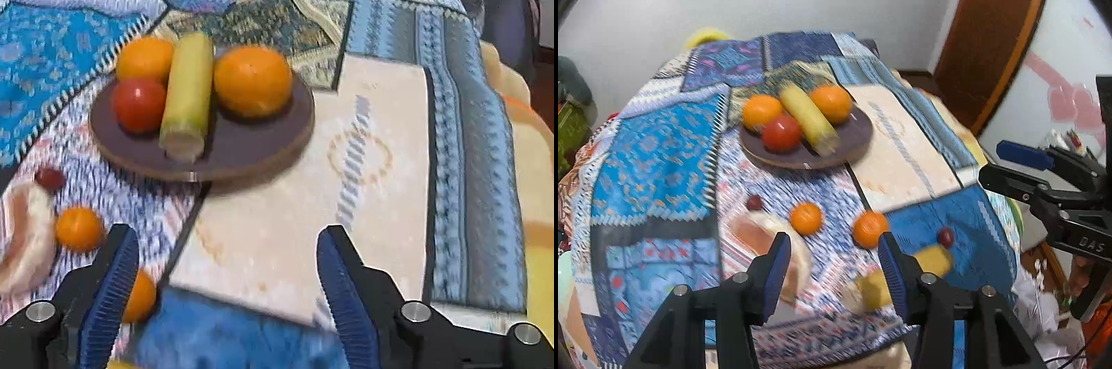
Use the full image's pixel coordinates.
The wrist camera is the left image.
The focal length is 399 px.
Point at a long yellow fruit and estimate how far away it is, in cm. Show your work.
Position in the image: (187, 92)
Opposite edges: (166, 93), (211, 100)
Apparent span = sqrt((211 - 166)^2 + (100 - 93)^2) = 46 px
Actual span ≈ 3.6 cm
Depth = focal length * actual span / apparent span = 399 * 3.6 / 46 = 31.2 cm
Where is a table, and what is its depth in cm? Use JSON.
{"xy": [390, 137], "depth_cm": 31.7}
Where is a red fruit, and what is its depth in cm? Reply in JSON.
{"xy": [140, 104], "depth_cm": 30.7}
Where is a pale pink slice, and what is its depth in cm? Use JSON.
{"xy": [24, 239], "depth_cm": 25.0}
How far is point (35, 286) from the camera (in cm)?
23.6
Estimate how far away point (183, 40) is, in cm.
33.8
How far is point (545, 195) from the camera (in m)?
0.27
